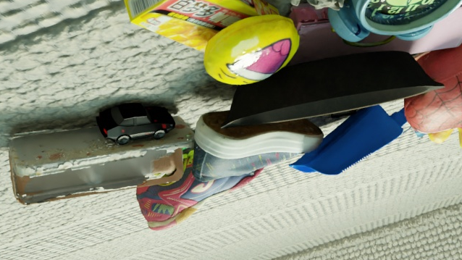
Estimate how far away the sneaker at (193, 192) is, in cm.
102.5
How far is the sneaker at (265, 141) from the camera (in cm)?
86.8
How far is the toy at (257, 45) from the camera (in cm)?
61.8
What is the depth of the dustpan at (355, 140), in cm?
99.7
